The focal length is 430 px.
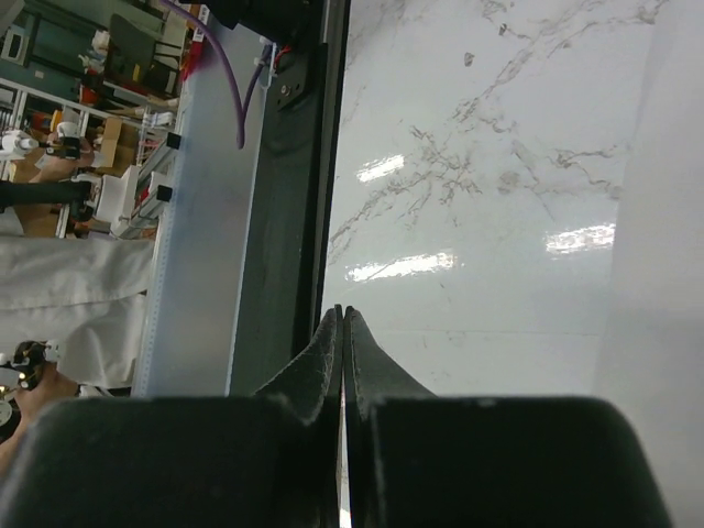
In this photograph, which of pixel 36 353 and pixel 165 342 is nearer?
pixel 165 342

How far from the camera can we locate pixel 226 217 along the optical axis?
0.557 meters

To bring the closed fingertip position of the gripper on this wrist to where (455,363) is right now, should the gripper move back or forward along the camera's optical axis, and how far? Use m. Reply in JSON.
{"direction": "forward", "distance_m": 0.084}

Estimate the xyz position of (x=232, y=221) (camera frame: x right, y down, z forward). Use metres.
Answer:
(-0.145, -0.054, 0.533)

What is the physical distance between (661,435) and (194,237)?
0.618m

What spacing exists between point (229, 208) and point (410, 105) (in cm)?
32.0

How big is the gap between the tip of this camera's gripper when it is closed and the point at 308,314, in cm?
22.7

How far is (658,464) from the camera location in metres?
0.154

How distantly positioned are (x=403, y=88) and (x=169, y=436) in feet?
1.048

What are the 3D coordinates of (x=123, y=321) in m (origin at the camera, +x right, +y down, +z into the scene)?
(-0.581, 0.145, 1.096)

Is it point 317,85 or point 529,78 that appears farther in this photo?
point 317,85

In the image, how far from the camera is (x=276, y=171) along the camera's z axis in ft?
1.485

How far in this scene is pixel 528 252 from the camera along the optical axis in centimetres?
21.0

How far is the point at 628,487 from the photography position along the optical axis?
0.098 feet

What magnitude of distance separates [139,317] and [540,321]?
1.124 meters

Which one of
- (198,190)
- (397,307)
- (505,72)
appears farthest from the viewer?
(198,190)

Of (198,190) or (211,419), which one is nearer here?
(211,419)

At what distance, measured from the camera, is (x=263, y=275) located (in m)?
0.432

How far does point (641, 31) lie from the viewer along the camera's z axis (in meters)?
0.186

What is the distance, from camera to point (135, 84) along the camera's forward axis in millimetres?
4141

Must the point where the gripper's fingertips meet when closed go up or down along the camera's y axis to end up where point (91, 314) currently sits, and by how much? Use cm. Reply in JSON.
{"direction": "down", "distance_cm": 10.2}

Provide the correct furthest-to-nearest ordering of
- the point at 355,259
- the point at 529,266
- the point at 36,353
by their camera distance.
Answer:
the point at 36,353, the point at 355,259, the point at 529,266

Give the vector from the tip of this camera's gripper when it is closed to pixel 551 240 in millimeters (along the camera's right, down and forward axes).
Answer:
(97, -32, 53)

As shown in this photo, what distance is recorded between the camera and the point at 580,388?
180 millimetres

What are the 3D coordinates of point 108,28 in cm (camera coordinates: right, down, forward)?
(-231.0, -226.6, 406.5)

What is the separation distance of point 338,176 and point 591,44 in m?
0.206

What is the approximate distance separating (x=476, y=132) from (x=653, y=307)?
0.135 meters
